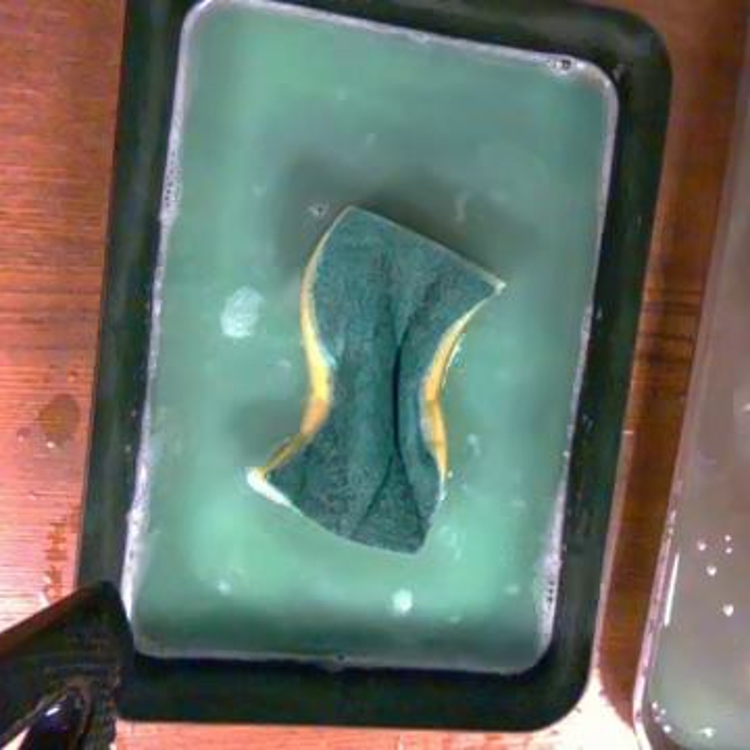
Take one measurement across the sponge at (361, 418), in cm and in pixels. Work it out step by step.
True size ≈ 11.7 cm
Edge pixels: (327, 531), (418, 234)
Size in the image = sqrt((418 - 327)^2 + (531 - 234)^2) = 311 px
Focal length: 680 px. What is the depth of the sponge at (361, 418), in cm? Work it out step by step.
Distance from the camera = focal length * true size / size in the image = 680 * 11.7 / 311 = 25.6 cm
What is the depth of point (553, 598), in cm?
29.0
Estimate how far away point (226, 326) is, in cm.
26.5
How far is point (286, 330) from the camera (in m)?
0.27
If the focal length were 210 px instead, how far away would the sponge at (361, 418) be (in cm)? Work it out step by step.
Distance from the camera = focal length * true size / size in the image = 210 * 11.7 / 311 = 7.9 cm
